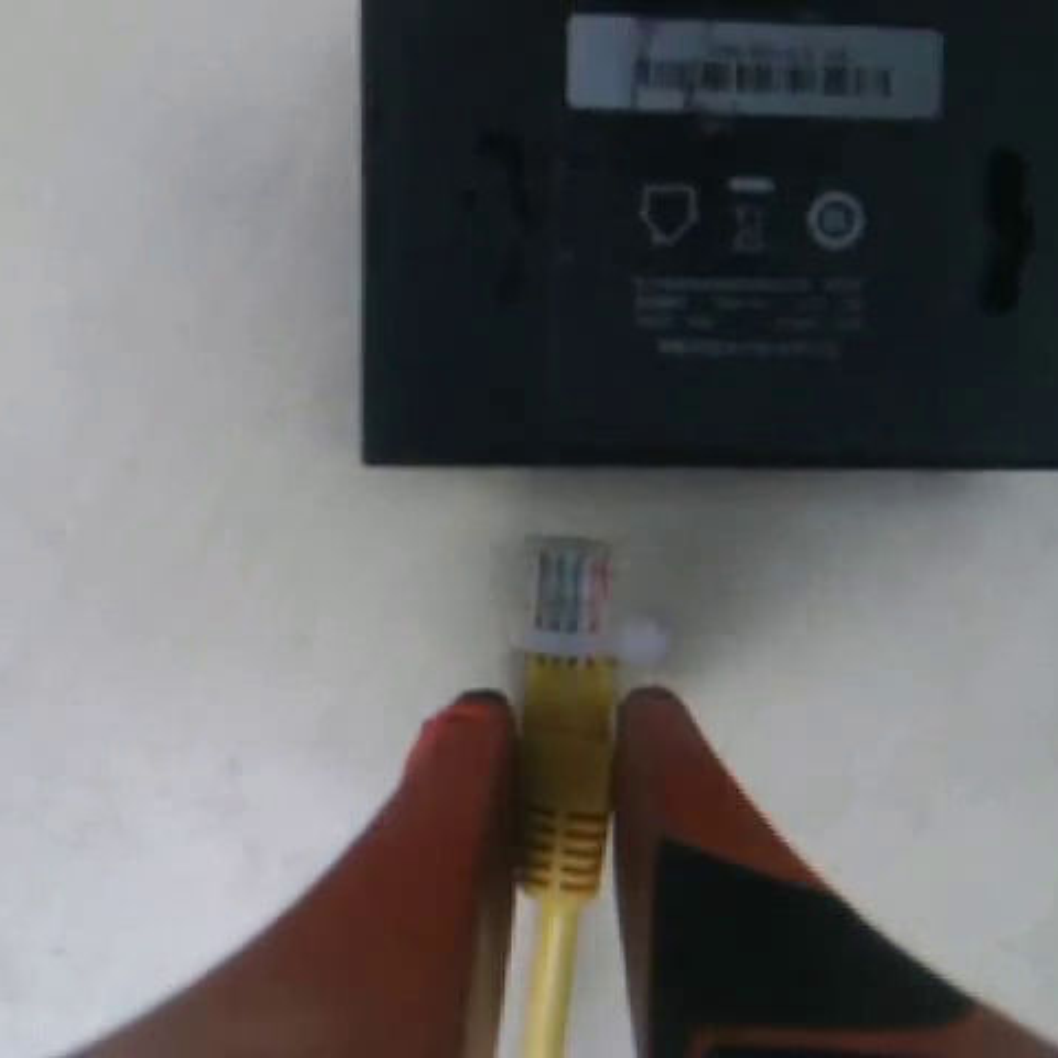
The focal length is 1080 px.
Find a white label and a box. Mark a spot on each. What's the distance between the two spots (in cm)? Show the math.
White label: at (757, 67), depth ≈ 11.6 cm
Box: at (737, 331), depth ≈ 11.8 cm
Difference across the image ≈ 2.8 cm
Depth difference = 11.8 - 11.6 = 0.2 cm
Distance = sqrt(difference across the image^2 + depth difference^2) = sqrt(2.8^2 + 0.2^2) = 2.8 cm
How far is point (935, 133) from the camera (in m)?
0.119
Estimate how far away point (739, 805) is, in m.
0.091
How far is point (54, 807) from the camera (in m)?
0.138
